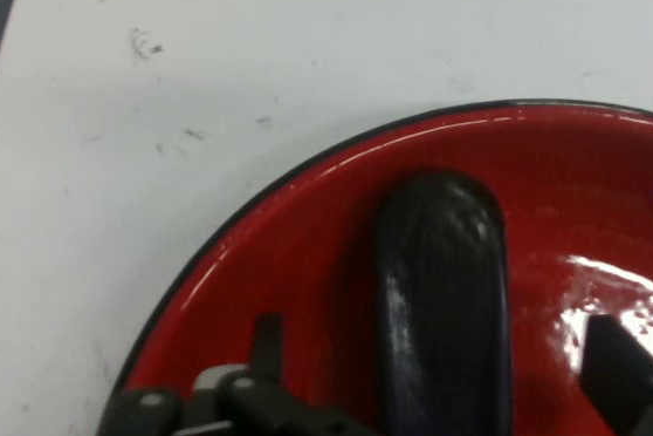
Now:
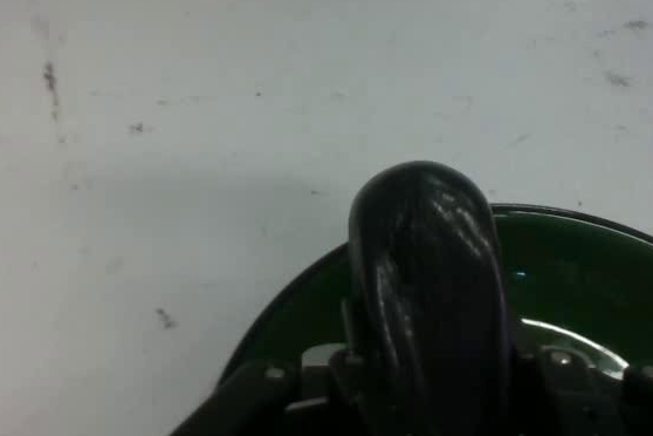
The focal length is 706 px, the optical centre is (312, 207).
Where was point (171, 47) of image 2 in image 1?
out of view
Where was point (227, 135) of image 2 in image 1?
out of view
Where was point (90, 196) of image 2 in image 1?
out of view
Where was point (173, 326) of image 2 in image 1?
out of view
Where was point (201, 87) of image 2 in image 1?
out of view
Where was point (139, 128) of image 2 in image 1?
out of view
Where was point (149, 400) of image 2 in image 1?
out of view
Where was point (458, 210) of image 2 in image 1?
moved
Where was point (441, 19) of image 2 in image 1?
out of view
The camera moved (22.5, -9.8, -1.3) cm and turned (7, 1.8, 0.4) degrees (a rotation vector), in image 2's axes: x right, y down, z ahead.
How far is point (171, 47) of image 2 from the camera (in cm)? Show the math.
Match in image 1: out of view, so can't triangulate
Depth: about 36.4 cm
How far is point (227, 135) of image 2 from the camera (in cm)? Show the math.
Match in image 1: out of view, so can't triangulate
Depth: about 33.5 cm
